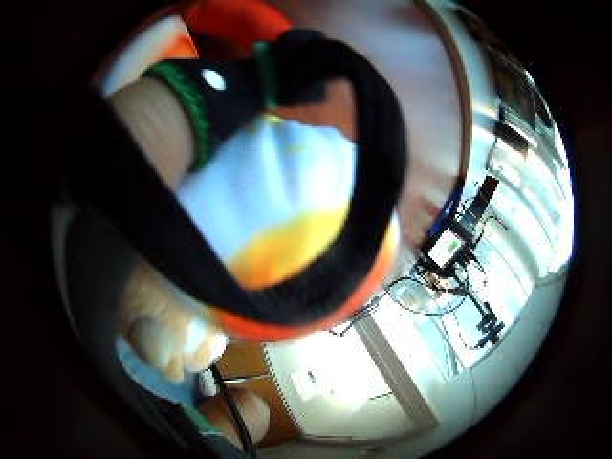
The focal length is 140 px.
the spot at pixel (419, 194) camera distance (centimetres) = 16
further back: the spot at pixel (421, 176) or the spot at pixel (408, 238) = spot at pixel (408, 238)
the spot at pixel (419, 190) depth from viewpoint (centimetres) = 16
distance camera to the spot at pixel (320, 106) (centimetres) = 6
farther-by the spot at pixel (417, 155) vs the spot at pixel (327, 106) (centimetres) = 5
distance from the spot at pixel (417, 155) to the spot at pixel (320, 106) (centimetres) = 12
